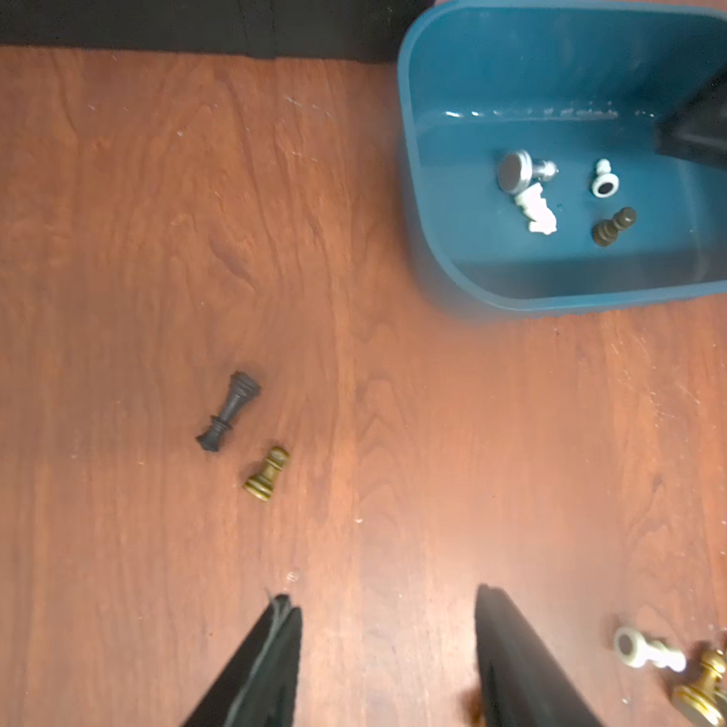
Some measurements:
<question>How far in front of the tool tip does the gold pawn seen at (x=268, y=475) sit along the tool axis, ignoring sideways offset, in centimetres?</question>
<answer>around 11.2 centimetres</answer>
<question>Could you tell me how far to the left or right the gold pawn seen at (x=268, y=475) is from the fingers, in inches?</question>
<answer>left by 2.7 inches</answer>
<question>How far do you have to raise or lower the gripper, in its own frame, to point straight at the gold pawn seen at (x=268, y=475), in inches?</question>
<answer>down by 2.4 inches</answer>
